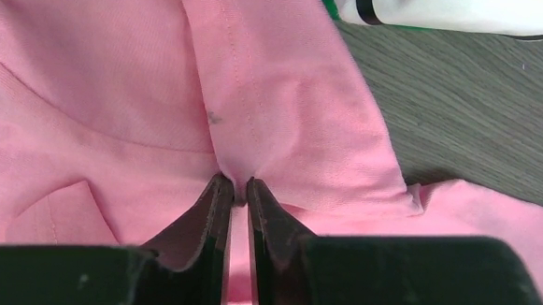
How far ahead of your fingertips is the pink cloth at (164, 50), counting only the way the gripper faces? Use centimetres. Roughly is fine. Just the number. 4
In this wrist-cam shot, is the pink cloth at (164, 50) on the left or the right side of the fingers? left
